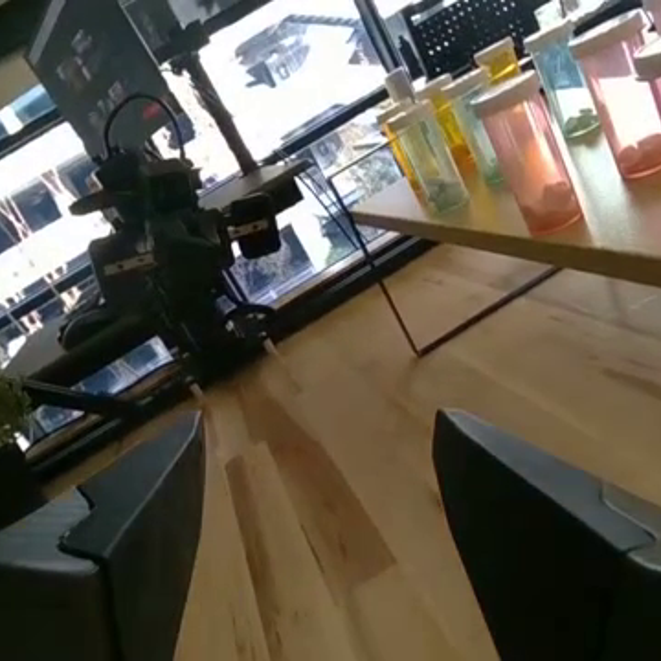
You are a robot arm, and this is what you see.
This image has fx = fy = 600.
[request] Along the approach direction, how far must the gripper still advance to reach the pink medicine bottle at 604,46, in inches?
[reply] 6.3
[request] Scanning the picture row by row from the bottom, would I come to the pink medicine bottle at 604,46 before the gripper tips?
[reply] no
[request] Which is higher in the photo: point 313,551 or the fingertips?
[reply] the fingertips
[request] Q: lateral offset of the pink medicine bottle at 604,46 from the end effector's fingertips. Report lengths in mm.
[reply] right: 119
